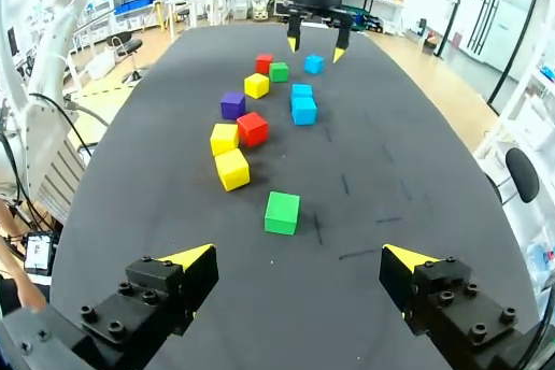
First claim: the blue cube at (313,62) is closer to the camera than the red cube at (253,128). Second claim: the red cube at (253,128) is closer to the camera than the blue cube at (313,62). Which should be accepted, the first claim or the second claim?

the second claim

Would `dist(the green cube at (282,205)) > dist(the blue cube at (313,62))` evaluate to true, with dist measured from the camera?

no

